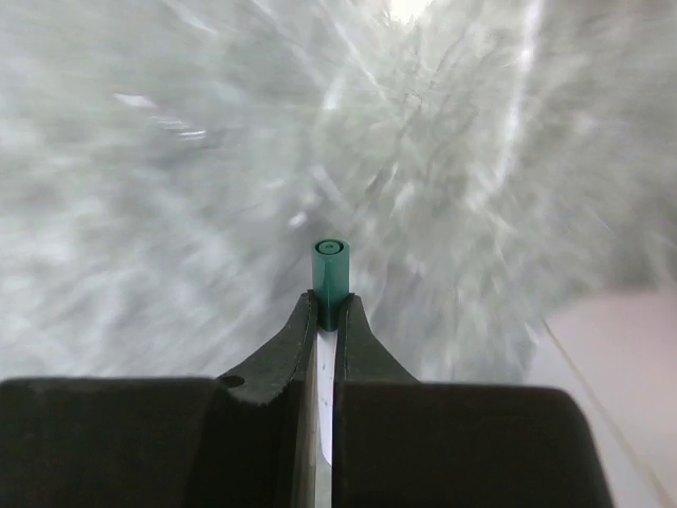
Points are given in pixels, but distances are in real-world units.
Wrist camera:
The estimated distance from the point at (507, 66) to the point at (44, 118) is 6.2 inches.
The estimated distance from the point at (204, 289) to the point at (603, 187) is 6.6 inches.
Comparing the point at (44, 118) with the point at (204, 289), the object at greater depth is the point at (204, 289).
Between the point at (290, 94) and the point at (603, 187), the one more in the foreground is the point at (290, 94).
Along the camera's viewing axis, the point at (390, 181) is 6.2 inches out.
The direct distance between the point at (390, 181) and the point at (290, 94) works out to 1.9 inches.
